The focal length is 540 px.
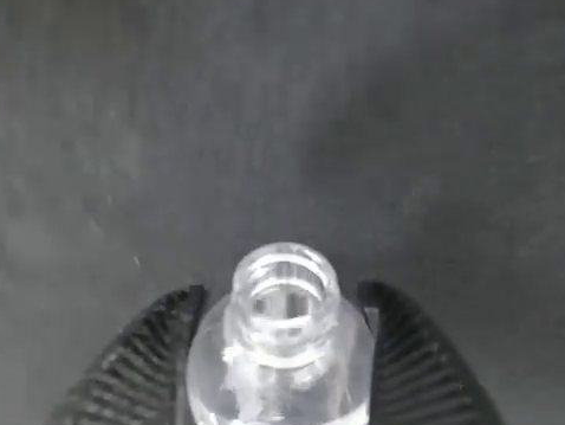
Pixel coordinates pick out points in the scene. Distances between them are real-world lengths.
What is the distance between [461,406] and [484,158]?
0.06 m

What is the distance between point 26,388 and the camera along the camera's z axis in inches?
8.19

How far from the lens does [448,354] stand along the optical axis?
0.10 meters

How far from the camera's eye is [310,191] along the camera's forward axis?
139 millimetres

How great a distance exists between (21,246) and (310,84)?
10.5 cm

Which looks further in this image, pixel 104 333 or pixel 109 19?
pixel 104 333

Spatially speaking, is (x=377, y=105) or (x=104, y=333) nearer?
(x=377, y=105)

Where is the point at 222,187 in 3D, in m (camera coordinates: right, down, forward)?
(-0.016, -0.007, 0.144)

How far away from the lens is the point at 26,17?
0.13 m

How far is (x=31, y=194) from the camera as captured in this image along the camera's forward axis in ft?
0.51

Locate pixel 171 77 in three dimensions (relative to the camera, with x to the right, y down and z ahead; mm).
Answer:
(-26, -32, 129)

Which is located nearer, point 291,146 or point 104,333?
point 291,146

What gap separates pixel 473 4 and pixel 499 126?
1.09 inches

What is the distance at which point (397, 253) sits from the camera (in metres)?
0.14

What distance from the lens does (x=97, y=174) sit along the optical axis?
0.486ft

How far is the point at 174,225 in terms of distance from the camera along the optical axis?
0.503 ft

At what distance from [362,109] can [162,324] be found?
6.5 centimetres

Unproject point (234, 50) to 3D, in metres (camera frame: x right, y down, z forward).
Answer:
(-0.011, -0.036, 0.123)

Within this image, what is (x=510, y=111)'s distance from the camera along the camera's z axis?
119mm

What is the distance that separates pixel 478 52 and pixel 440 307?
7.3 centimetres

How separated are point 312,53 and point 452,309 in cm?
8.2
